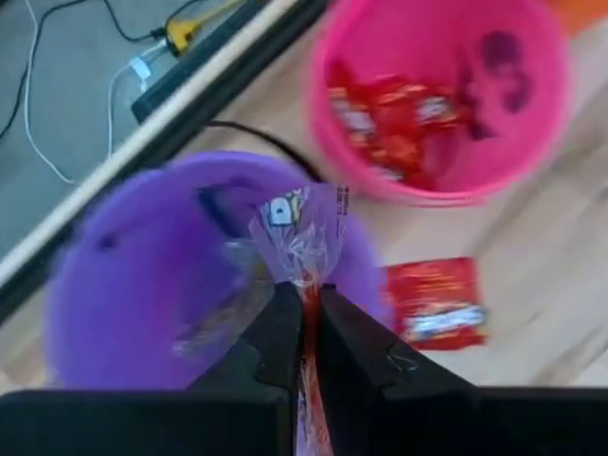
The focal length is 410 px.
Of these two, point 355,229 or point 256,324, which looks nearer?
point 256,324

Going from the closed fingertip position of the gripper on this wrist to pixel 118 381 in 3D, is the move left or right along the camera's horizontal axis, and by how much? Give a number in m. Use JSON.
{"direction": "left", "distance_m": 0.114}

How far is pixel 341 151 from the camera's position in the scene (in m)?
0.238

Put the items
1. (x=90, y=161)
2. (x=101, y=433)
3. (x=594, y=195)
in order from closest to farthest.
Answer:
(x=101, y=433) < (x=594, y=195) < (x=90, y=161)

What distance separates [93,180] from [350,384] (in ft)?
1.063

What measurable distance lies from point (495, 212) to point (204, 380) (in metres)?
0.340

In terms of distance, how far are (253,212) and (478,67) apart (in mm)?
193

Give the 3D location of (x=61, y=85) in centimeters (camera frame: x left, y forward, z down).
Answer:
(73.9, 118.6, -43.5)

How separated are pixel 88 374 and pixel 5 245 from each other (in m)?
1.194

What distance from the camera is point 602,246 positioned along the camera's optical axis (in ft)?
1.154

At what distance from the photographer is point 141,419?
34 millimetres

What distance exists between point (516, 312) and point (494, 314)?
0.017 m

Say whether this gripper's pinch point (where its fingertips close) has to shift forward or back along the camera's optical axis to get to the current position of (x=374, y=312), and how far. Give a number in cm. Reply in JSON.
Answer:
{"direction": "forward", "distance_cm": 10.2}

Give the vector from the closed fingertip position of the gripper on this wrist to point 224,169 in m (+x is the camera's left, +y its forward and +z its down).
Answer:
(0.045, 0.117, -0.053)

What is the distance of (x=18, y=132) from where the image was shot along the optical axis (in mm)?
1170

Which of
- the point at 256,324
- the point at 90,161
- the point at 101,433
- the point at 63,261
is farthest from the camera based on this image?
the point at 90,161

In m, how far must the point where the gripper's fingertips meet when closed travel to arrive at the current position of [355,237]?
0.106

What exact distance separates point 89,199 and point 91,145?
98.8 cm

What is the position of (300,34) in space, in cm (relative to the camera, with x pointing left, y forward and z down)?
(0.4, 35.5, -16.6)

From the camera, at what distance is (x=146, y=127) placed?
0.339 meters

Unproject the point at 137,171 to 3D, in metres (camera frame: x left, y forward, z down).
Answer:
(0.139, 0.330, -0.047)

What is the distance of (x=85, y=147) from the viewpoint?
1.169 metres

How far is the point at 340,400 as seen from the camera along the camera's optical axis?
0.077m

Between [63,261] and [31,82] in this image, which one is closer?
[63,261]

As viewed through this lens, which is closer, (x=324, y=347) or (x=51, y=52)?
(x=324, y=347)

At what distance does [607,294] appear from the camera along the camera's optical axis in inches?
13.69

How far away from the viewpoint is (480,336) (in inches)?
13.24
